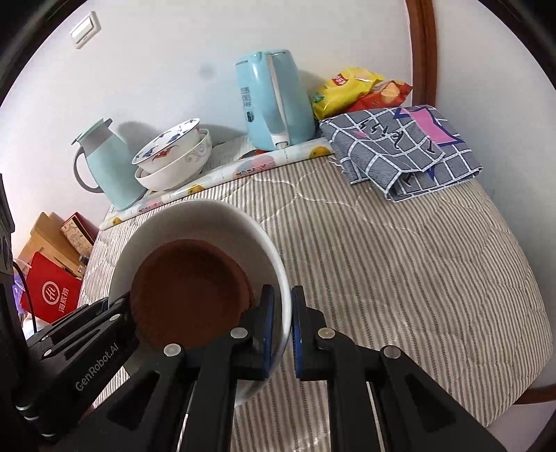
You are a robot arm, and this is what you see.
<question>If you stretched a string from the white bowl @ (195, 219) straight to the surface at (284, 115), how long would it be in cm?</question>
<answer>Around 29.8cm.</answer>
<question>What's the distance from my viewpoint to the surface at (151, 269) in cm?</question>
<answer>Around 11.0cm.</answer>
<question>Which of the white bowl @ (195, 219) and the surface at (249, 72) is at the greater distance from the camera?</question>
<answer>The surface at (249, 72).</answer>
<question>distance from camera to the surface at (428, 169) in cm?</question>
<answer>Around 28.8cm.</answer>
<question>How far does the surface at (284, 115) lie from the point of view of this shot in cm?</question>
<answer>Around 33.8cm.</answer>
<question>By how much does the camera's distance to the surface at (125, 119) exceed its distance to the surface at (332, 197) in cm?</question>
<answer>Around 7.5cm.</answer>
